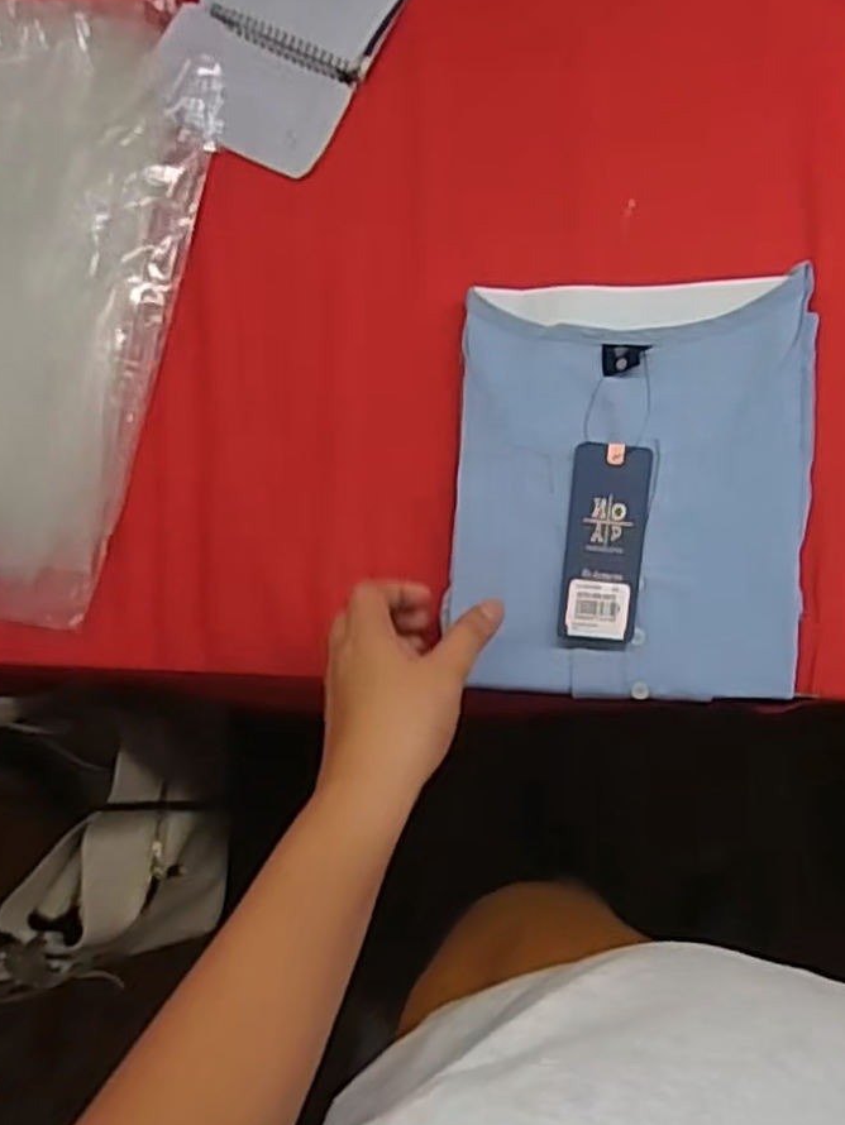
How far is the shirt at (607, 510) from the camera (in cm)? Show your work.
Edges: (629, 286), (629, 701)
True span ≈ 25.3 cm
Apparent span = 701 - 286 = 415 px
Focal length ≈ 910 px
Distance = focal length · true span / apparent span = 910 · 25.3 / 415 = 55.5 cm
